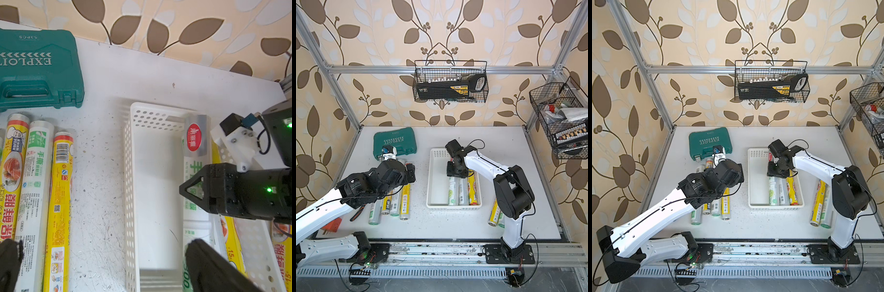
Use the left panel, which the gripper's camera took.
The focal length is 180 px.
How far is the white perforated basket near <156, 198> to the teal tool case near <19, 69>? No need to be exact. Answer in a sentence.
Answer: The segment joining the white perforated basket near <156, 198> and the teal tool case near <19, 69> has a length of 0.39 meters.
Need depth of the white perforated basket near <156, 198> from the camera. No need to be exact. Answer in a sentence.
Answer: From where the picture was taken, the white perforated basket near <156, 198> is about 0.40 meters away.
Say the depth of the spot at pixel <140, 179>. No need to be exact. Answer in a sentence.
Answer: The image puts the spot at pixel <140, 179> at a depth of 0.40 meters.
Quick check: how far is the silver-white roll near <193, 143> from the spot at pixel <61, 180>? No need to be exact. Answer in a sentence.
Answer: The actual distance between the silver-white roll near <193, 143> and the spot at pixel <61, 180> is close to 0.25 meters.
How much is the distance from the spot at pixel <254, 99> to the spot at pixel <3, 157>? No need to be exact. Answer in a sentence.
Answer: The spot at pixel <3, 157> lies at a distance from the spot at pixel <254, 99> of about 0.74 meters.
